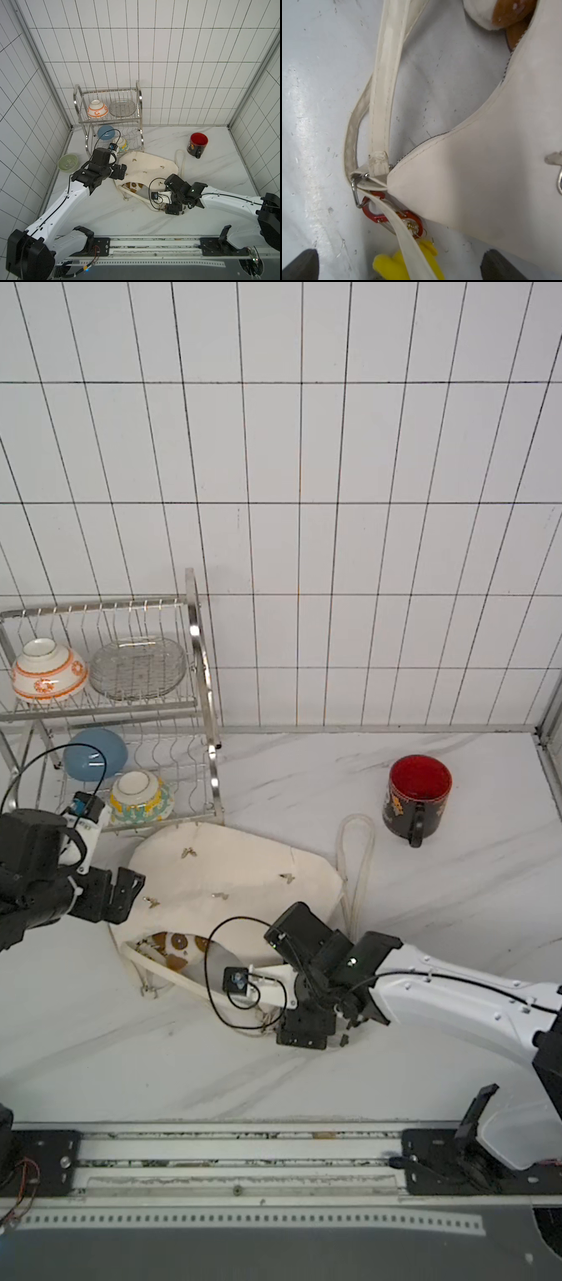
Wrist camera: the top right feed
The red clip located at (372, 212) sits 6 centimeters from the gripper's fingertips.
